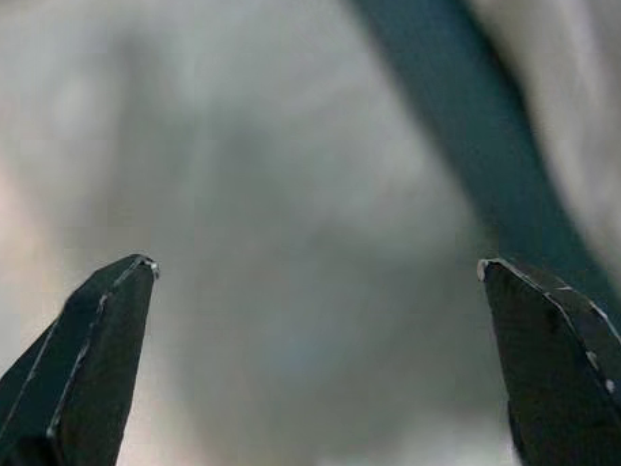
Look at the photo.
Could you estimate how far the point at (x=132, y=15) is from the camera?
Around 746 mm
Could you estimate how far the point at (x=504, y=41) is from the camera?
Around 415 mm
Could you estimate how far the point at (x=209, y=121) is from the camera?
Around 741 mm
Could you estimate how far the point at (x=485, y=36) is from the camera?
Around 444 mm
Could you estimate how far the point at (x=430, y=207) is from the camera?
Around 771 mm
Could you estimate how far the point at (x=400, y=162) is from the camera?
Around 771 mm
